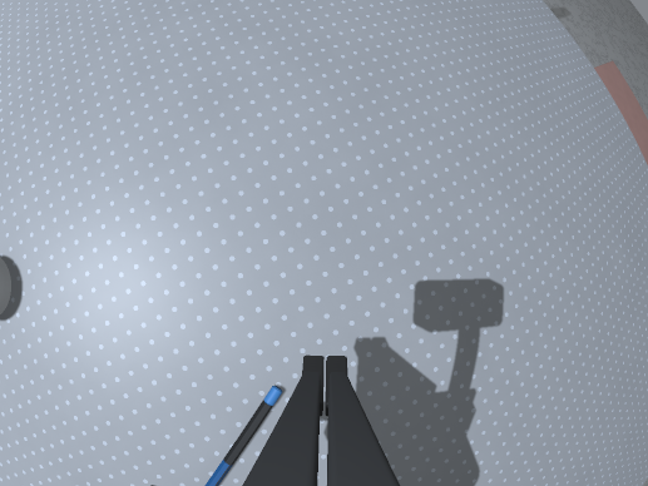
Pixel <300, 211> and the pencil at <242, 441> sit about 6.1 inches from each other.
From the camera's viewpoint, the farther of pixel <113, 177> and pixel <600, 402> is pixel <600, 402>.
In camera coordinates, the pencil at <242, 441> has a depth of 7.6 inches.
In this image, the depth of pixel <498, 316> is roughly 9.5 inches.
The estimated depth of pixel <464, 9> from the camera is 11.7 inches.
